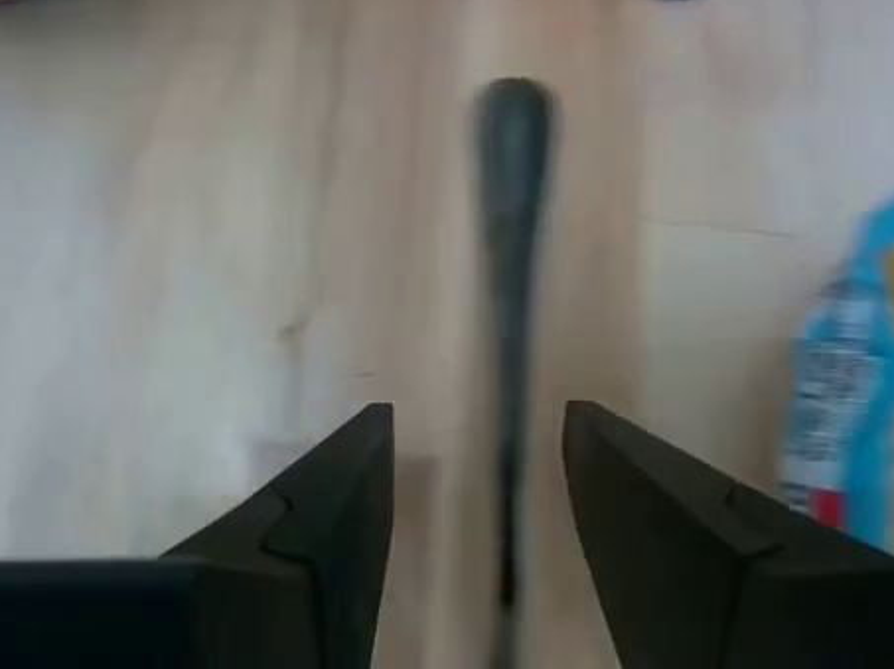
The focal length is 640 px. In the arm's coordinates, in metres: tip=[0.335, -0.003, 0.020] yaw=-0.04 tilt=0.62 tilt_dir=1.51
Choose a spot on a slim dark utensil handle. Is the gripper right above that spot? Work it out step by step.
Slim dark utensil handle: at (510, 255)
Going straight down, the gripper lands at: (474, 446)
Gap right in the image ~ 0.008 m
Gap up in the image ~ 0.044 m
Image right, in the arm's axes = (cos(yaw), sin(yaw)) = (cos(-0.04), sin(-0.04)) = (0.999, -0.040)
Image up, in the arm's axes = (-sin(yaw), cos(yaw)) = (0.040, 0.999)
Move = gap right * image right + gap up * image up = 0.008 * (0.999, -0.040) + 0.044 * (0.040, 0.999) = (0.010, 0.044) m
Goal = tip + move = (0.335, -0.003) + (0.010, 0.044) = (0.345, 0.041) m
Length of the move = sqrt(0.010**2 + 0.044**2) = 0.045 m
Lined up (within 0.02 m)? 0.045 >= 0.02, so no
